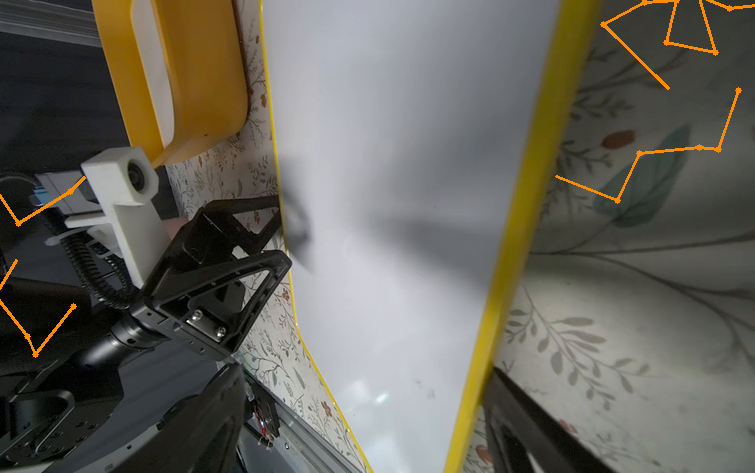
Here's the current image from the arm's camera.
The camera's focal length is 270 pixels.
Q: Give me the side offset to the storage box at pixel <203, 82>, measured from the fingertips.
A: 5.5 in left
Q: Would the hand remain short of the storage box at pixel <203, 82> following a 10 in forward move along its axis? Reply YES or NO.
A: NO
